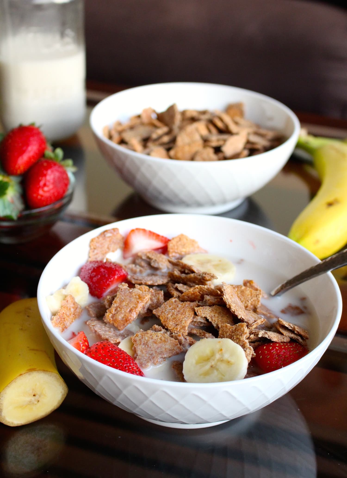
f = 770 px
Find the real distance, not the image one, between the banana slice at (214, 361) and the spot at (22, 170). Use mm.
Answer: 235 mm
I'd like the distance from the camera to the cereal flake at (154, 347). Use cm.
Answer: 40.5 cm
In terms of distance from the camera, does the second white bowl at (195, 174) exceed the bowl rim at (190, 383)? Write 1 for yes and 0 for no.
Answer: 1
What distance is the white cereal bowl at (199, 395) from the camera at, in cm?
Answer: 35.8 cm
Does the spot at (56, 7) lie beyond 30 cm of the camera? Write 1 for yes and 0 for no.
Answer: 1
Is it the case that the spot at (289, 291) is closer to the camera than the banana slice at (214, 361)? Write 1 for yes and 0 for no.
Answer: 0
